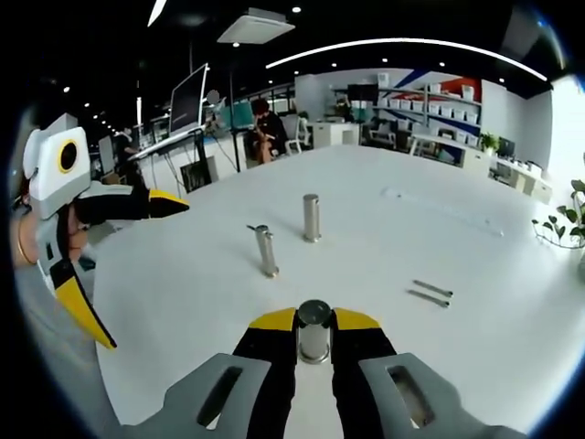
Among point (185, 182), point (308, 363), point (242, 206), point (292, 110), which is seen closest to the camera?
point (308, 363)

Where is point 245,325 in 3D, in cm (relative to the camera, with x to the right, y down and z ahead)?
(-5.6, 9.6, 15.8)

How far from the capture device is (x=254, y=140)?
2.22 meters

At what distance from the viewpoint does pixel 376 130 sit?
4498mm

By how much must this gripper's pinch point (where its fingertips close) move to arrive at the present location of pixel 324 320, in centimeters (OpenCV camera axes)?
(0.7, -0.6, -2.6)

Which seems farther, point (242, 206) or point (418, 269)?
point (242, 206)

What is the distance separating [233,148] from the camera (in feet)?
6.22

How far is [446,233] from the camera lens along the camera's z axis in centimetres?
26.1

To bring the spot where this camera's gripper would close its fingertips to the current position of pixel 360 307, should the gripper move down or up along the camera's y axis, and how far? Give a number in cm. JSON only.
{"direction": "down", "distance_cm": 2.1}

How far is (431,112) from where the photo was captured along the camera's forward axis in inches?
137.58

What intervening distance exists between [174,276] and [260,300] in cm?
13.1

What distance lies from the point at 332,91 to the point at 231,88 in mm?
4417

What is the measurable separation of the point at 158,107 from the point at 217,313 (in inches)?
204.81

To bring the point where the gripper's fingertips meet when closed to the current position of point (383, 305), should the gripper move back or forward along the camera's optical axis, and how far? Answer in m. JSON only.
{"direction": "forward", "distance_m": 0.043}

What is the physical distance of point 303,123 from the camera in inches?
135.08

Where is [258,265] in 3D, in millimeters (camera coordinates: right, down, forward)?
(-58, 53, 228)

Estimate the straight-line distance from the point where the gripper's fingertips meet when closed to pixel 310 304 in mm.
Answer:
18

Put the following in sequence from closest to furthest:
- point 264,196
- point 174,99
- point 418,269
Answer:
point 418,269, point 264,196, point 174,99

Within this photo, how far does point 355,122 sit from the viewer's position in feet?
11.94

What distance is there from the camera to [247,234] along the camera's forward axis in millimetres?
288

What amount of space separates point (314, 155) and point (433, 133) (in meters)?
4.79

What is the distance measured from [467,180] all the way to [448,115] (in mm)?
4717

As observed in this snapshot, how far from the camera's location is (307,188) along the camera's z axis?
0.44m

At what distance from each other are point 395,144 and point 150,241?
4.93m

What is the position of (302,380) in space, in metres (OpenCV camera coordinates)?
(-0.003, 0.121, 0.113)

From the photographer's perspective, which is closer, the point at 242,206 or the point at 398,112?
the point at 242,206

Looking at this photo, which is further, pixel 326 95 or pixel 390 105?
pixel 326 95
